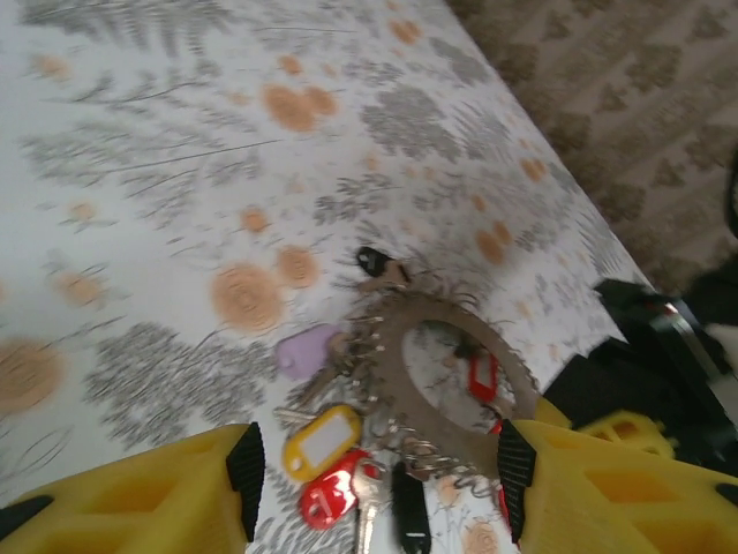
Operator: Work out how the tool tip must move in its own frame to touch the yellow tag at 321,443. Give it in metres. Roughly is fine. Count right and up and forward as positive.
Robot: (-0.03, -0.10, 0.10)
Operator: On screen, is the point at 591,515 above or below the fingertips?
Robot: below
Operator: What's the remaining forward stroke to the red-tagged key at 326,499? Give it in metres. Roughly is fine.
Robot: 0.08
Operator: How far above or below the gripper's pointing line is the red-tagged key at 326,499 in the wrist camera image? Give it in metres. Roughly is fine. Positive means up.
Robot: -0.12
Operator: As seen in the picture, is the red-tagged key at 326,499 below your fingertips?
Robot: yes
